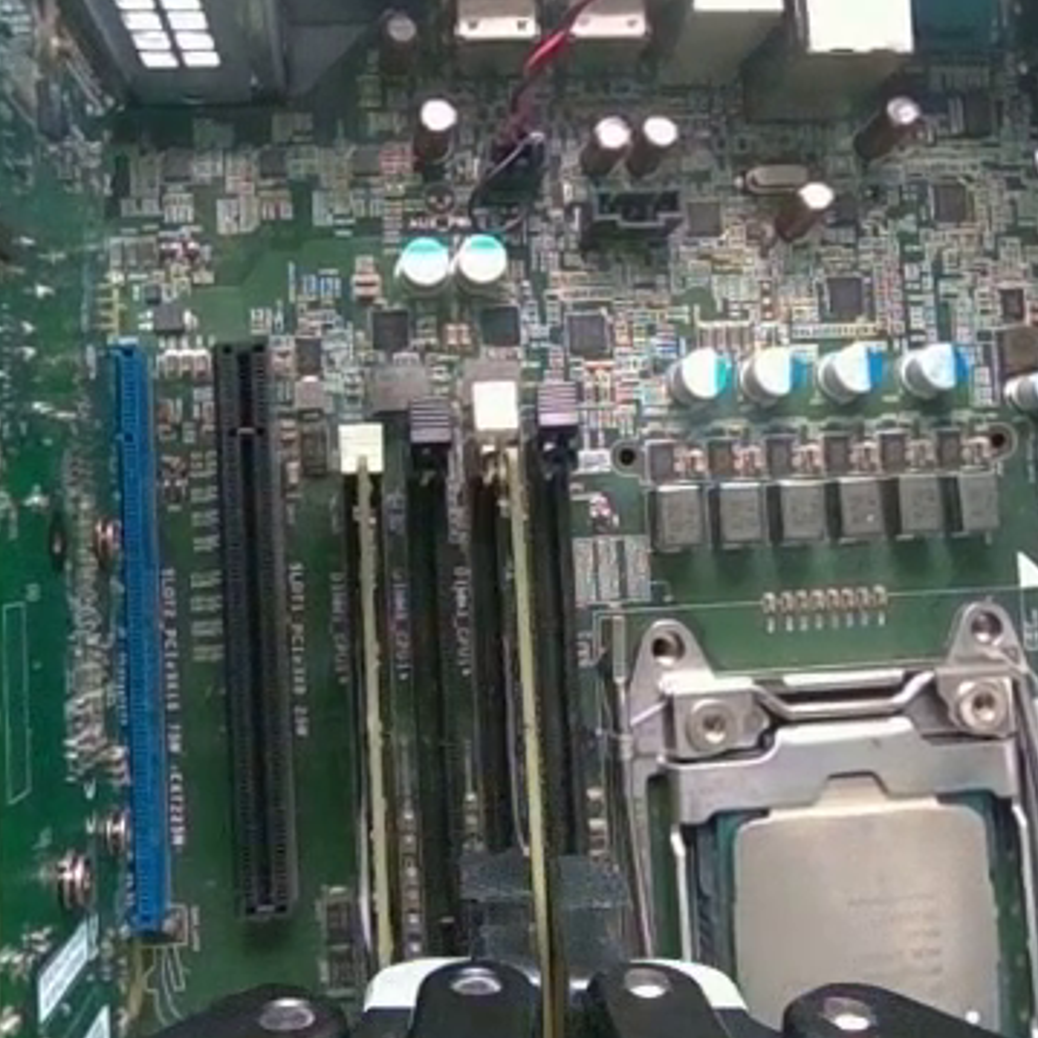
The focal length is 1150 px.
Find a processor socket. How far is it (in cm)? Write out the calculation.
Pixel: (860, 900)
Edges: (732, 902), (996, 902)
Apparent span = 996 − 732 = 264 px
Physical span ≈ 4.4 cm
Depth = focal length × physical span / apparent span = 1150 × 4.4 / 264 = 19.2 cm
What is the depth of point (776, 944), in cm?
18.3
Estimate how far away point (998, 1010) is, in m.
0.189
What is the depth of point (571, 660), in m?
0.189
